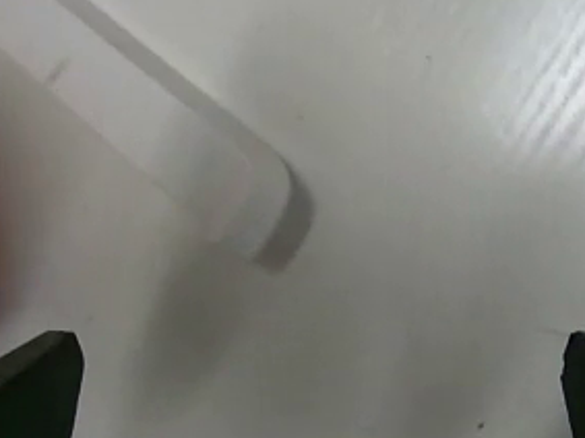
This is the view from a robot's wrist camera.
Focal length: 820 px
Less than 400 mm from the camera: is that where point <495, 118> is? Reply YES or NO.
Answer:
YES.
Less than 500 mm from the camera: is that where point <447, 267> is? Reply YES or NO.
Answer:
YES.
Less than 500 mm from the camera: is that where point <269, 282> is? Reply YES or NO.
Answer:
YES.
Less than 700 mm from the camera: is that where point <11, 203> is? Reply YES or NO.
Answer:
YES.
